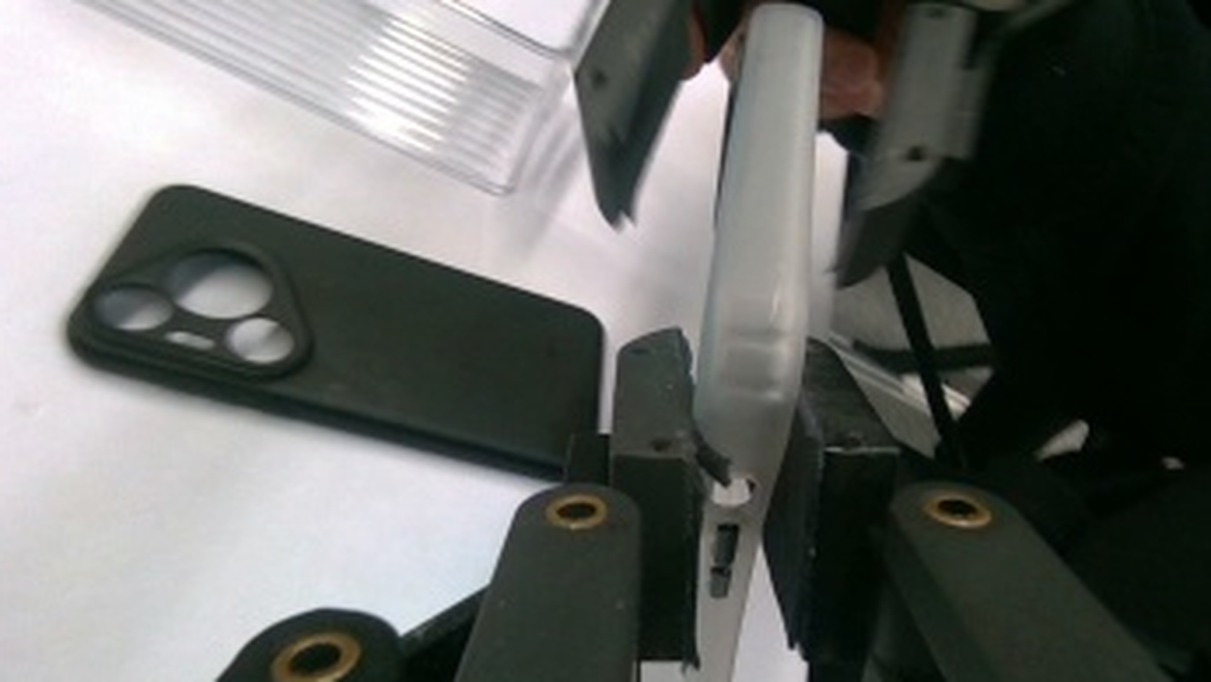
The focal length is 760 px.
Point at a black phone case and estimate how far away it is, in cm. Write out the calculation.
Location: (414, 354)
Endpoints: (106, 266), (597, 397)
Size in pixels = √((597 − 106)² + (397 − 266)²) = 508 px
Actual size ≈ 15.9 cm
Depth = focal length × actual size ÷ size in pixels = 760 × 15.9 ÷ 508 = 23.8 cm
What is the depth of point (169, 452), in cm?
21.3
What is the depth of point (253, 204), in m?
0.264
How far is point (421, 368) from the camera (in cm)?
25.2
